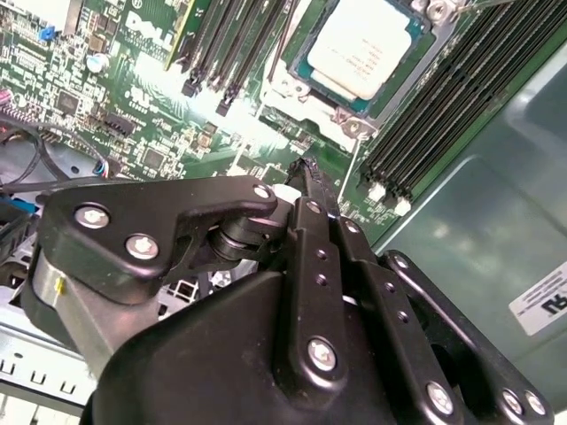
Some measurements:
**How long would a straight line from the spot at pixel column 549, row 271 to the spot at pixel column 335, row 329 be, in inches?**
4.5 inches.

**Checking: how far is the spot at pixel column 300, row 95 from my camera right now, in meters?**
0.199 meters.

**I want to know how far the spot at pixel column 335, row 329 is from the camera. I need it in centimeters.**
7.3 centimeters.

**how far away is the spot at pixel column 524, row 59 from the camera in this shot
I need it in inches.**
7.4 inches.

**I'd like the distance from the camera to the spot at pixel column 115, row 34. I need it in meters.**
0.191 meters.

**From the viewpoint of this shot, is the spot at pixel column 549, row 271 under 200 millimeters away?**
Yes.

